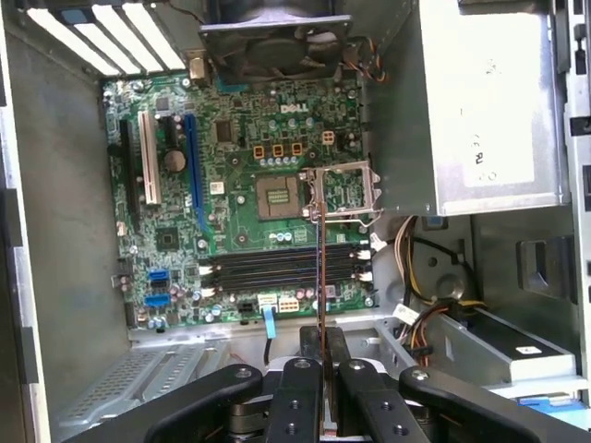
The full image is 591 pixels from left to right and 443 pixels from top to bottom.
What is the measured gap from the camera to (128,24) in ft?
0.843

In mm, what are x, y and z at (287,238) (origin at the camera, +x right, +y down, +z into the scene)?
(-8, 12, 350)

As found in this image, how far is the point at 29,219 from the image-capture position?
23.8 cm

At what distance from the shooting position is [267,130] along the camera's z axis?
35.0 centimetres

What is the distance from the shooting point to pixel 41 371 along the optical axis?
0.203 m

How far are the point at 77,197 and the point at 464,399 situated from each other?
12.12 inches

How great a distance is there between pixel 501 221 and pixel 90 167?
36.4cm

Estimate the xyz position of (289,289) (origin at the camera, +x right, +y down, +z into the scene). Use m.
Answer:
(-0.007, 0.061, 0.352)

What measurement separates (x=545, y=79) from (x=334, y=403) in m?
0.221

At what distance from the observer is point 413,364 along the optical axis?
0.257 meters

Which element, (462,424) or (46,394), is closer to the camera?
(462,424)

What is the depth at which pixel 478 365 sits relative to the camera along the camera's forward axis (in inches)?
10.12

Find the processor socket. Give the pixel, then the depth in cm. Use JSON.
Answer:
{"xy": [277, 195], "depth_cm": 35.2}

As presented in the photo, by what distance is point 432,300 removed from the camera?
0.342 meters

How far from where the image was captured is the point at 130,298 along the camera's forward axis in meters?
0.351

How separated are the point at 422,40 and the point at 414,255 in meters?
0.214

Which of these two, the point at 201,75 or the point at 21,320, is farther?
the point at 201,75

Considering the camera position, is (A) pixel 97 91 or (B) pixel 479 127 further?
(A) pixel 97 91
